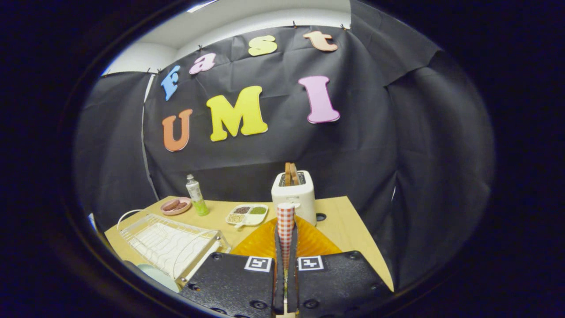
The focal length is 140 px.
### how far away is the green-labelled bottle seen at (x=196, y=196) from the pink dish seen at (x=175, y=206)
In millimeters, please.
266 millimeters

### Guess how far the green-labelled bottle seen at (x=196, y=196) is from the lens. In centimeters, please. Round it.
52 centimeters

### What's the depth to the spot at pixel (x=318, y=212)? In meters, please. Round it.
0.50 meters

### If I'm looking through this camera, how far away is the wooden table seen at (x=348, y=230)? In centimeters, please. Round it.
36 centimeters

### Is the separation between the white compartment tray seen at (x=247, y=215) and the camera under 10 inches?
no

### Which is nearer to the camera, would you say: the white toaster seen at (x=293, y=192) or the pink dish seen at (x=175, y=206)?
the white toaster

